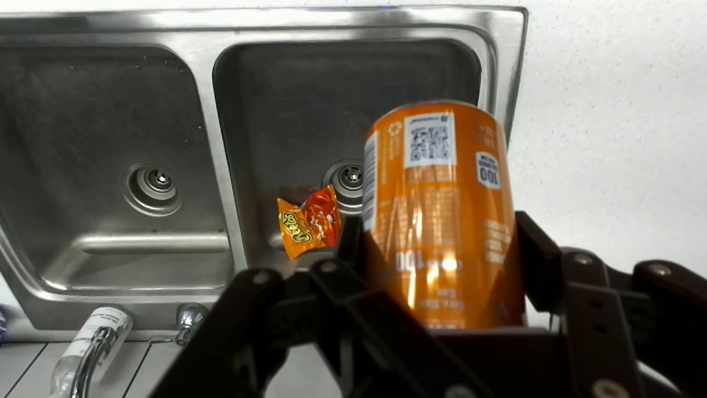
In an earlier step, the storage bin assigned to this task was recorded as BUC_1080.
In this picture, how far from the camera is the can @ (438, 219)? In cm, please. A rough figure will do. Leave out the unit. 13
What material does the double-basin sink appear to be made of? Stainless steel
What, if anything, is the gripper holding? An orange can
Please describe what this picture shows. A black gripper holds an orange can above a double-basin metal sink, with an orange snack wrapper lying in one of the basins.
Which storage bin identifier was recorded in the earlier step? The recorded storage bin identifier was BUC_1080.
